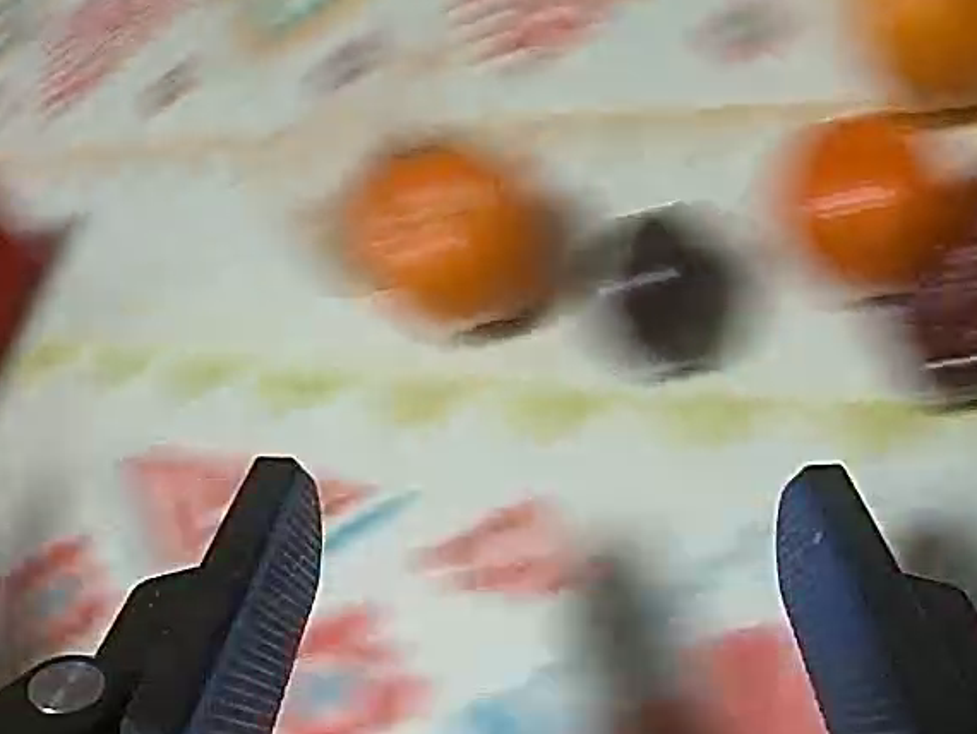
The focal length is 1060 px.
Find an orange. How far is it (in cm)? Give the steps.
Position in the image: (439, 228)
Opposite edges: (361, 174), (548, 299)
Size in the image = √((548 − 361)² + (299 − 174)²) = 225 px
Actual size ≈ 4.4 cm
Distance = focal length × actual size / size in the image = 1060 × 4.4 / 225 = 20.7 cm
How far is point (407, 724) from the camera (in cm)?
16.6
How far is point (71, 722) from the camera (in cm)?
6.9
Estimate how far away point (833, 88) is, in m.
0.222
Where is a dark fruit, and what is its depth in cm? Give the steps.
Position in the image: (667, 283)
Opposite edges: (667, 211), (667, 373)
Size in the image = 373 − 211 = 162 px
Actual size ≈ 2.8 cm
Distance = focal length × actual size / size in the image = 1060 × 2.8 / 162 = 18.3 cm
